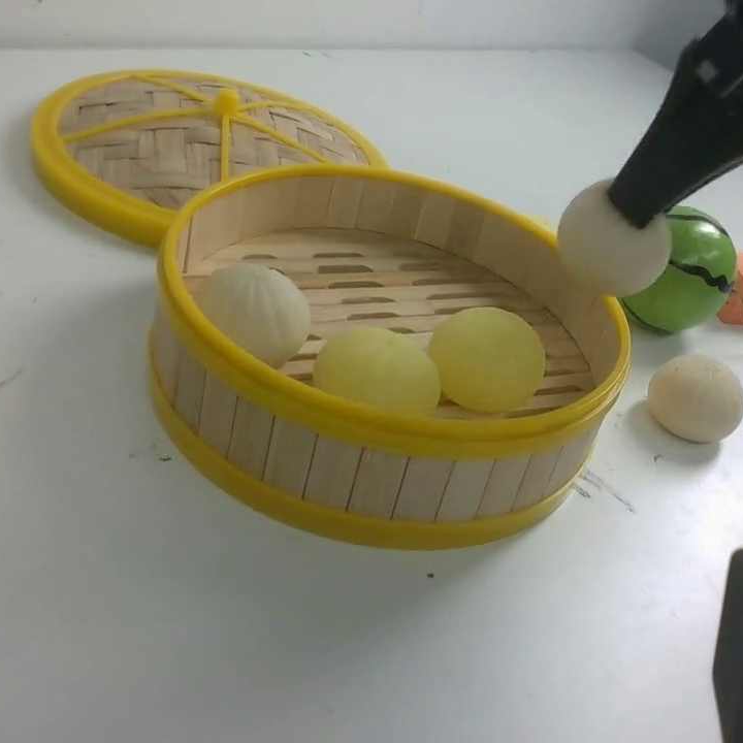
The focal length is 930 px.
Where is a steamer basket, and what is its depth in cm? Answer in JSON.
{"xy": [399, 251], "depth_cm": 52.9}
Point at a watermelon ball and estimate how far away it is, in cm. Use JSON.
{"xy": [684, 297], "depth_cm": 54.8}
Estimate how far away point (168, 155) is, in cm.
54.8
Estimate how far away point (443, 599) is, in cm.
37.2
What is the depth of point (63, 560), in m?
0.341
